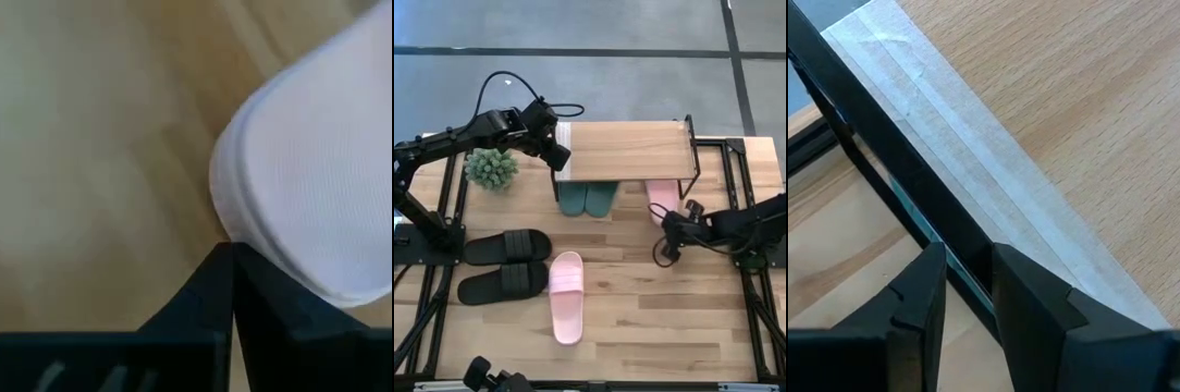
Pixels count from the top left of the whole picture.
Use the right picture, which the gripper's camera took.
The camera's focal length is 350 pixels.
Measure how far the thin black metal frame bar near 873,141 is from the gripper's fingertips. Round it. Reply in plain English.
That's about 2 in.
